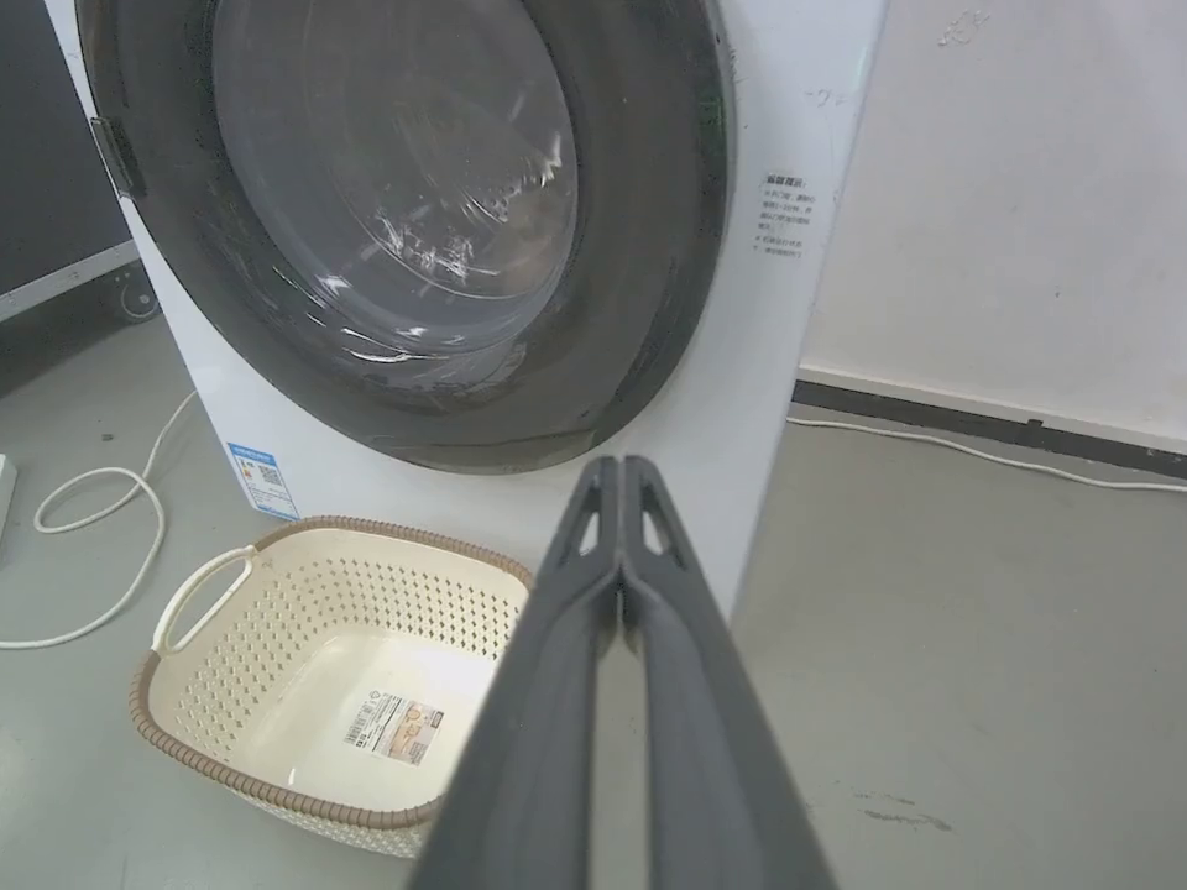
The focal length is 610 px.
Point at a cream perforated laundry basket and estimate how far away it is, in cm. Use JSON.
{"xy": [314, 690], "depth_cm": 61.4}
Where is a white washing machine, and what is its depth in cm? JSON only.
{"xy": [479, 202], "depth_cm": 46.1}
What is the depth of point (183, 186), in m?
0.475
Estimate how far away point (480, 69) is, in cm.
39.6
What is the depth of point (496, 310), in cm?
50.3
